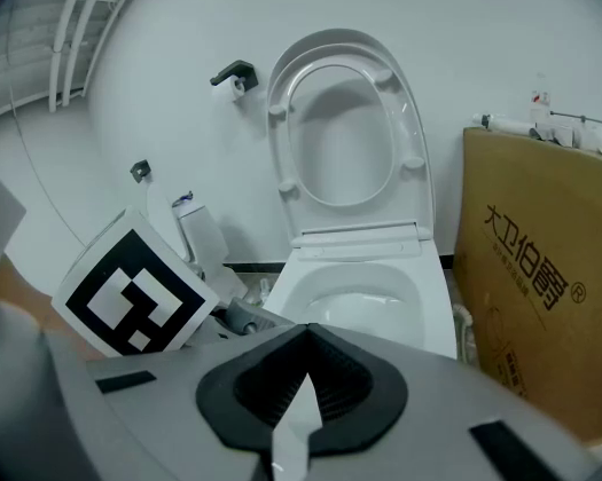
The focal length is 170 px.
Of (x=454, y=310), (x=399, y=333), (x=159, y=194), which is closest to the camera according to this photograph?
(x=399, y=333)

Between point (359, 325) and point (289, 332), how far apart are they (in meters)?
0.442

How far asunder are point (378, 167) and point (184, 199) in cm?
95.7

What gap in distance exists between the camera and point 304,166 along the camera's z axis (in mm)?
440

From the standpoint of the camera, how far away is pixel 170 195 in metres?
1.156

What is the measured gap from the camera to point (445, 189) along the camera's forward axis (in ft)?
1.846

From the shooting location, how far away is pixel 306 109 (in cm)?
39.5

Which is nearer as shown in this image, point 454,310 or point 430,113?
point 430,113

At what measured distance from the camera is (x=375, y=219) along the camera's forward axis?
403 mm

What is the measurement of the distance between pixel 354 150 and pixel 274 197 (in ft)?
1.773

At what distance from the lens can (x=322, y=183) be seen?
449 millimetres

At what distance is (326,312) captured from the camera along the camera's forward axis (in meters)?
0.470

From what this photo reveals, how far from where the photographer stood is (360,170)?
0.403 metres

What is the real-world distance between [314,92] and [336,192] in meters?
0.278

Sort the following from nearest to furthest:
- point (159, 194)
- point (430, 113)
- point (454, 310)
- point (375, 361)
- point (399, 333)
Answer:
point (375, 361), point (399, 333), point (430, 113), point (454, 310), point (159, 194)

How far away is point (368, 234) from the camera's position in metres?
0.414

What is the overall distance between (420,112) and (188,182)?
4.278 feet

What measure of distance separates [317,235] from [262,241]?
0.659m

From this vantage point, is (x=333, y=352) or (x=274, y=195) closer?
(x=333, y=352)

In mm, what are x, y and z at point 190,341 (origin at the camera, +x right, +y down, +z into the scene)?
(-65, 60, 85)

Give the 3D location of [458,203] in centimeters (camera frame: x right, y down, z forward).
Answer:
(66.1, -15.8, 56.6)

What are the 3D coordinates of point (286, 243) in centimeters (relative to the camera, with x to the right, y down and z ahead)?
(-8.7, 1.7, 100.9)

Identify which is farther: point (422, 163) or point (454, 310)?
point (454, 310)
